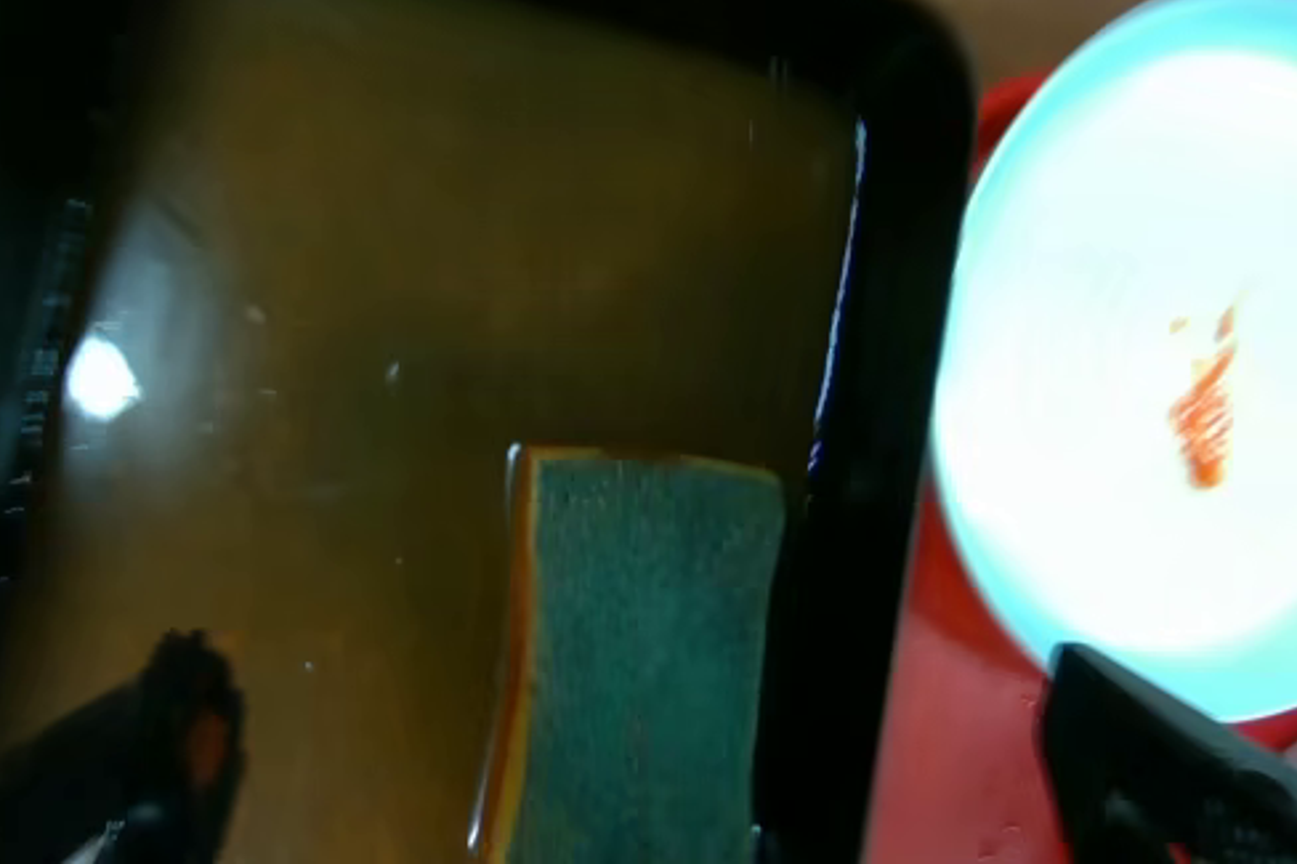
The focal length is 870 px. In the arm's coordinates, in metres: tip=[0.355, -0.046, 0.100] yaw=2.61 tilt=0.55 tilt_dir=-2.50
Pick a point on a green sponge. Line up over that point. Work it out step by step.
Green sponge: at (647, 548)
Going straight down, the gripper lands at: (540, 570)
Offset right in the picture ≈ 0.023 m
Offset up in the picture ≈ 0.004 m
Picture right, in the arm's axes = (cos(yaw), sin(yaw)) = (cos(2.61), sin(2.61)) = (-0.862, 0.507)
Picture up, in the arm's axes = (-sin(yaw), cos(yaw)) = (-0.507, -0.862)
Move = offset right * picture right + offset up * picture up = 0.023 * (-0.862, 0.507) + 0.004 * (-0.507, -0.862) = (-0.022, 0.008) m
Target = tip + move = (0.355, -0.046) + (-0.022, 0.008) = (0.333, -0.038) m
Length of the move = sqrt((-0.022)^2 + 0.008^2) = 0.023 m
Lined up to begin with (within 0.02 m)? 0.023 >= 0.02, so no
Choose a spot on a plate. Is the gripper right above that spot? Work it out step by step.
Plate: at (1213, 429)
Going straight down, the gripper lands at: (540, 570)
Offset right in the picture ≈ 0.186 m
Offset up in the picture ≈ 0.031 m
Picture right, in the arm's axes = (cos(yaw), sin(yaw)) = (cos(2.61), sin(2.61)) = (-0.862, 0.507)
Picture up, in the arm's axes = (-sin(yaw), cos(yaw)) = (-0.507, -0.862)
Move = offset right * picture right + offset up * picture up = 0.186 * (-0.862, 0.507) + 0.031 * (-0.507, -0.862) = (-0.176, 0.068) m
Target = tip + move = (0.355, -0.046) + (-0.176, 0.068) = (0.179, 0.022) m
Length of the move = sqrt((-0.176)^2 + 0.068^2) = 0.189 m
Lined up (within 0.02 m)? 0.189 >= 0.02, so no
